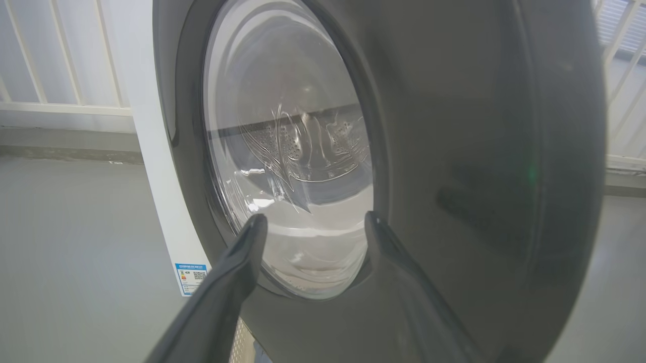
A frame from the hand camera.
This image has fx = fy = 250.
* **more distant of the spot at (x=163, y=297) / the spot at (x=83, y=31):** the spot at (x=83, y=31)
* **more distant of the spot at (x=123, y=146) / the spot at (x=107, y=249):** the spot at (x=123, y=146)
* **more distant of the spot at (x=53, y=197) / the spot at (x=111, y=312):** the spot at (x=53, y=197)
* **estimated 3D distance, the spot at (x=53, y=197) to the spot at (x=123, y=146):** 14.2 inches
* **the spot at (x=163, y=297) to the spot at (x=68, y=171) dist:** 34.6 inches
